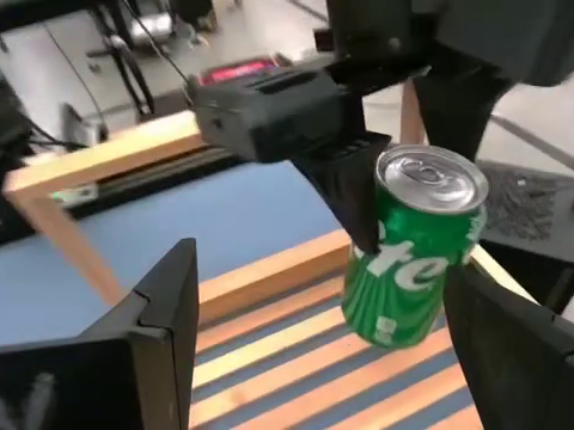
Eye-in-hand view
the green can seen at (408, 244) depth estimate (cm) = 18
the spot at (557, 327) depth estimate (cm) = 7
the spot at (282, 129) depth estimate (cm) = 12
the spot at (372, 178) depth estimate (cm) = 17
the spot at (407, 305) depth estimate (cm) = 20
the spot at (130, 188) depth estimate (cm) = 45
